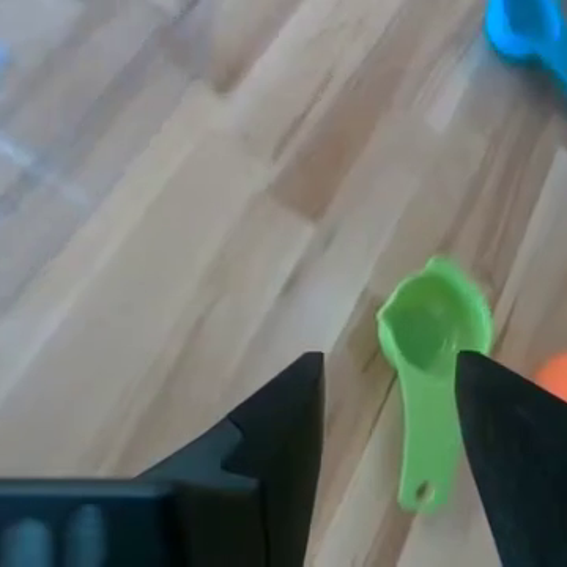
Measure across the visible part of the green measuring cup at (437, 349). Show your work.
True size ~ 12.2 cm
Edges: (427, 263), (453, 479)
Apparent size = sqrt((453 - 427)**2 + (479 - 263)**2) = 218 px
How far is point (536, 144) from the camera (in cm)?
39.9
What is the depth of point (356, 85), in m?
0.36
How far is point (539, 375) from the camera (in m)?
0.33
